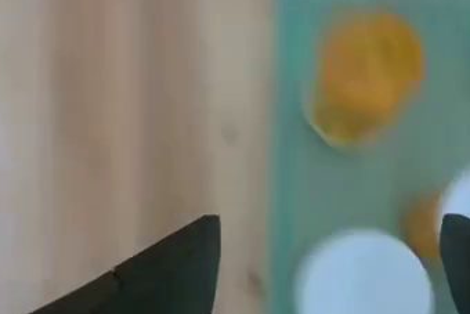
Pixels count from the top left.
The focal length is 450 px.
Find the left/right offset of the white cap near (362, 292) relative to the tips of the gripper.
Right: 1.4 cm.
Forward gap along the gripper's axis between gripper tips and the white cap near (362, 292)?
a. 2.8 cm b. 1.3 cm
a. 2.8 cm
